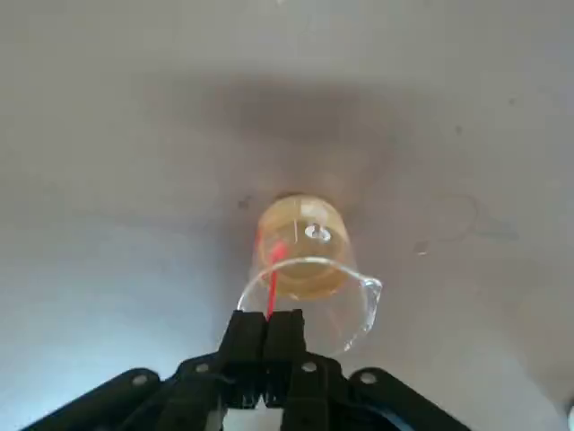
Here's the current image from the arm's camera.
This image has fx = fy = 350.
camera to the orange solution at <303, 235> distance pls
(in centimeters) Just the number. 20.9
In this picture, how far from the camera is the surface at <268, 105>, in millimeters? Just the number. 234
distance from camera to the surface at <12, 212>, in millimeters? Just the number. 275
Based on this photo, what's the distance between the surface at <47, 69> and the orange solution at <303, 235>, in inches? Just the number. 7.9
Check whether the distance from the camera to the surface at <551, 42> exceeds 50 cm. no
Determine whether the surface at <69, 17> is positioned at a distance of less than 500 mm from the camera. yes
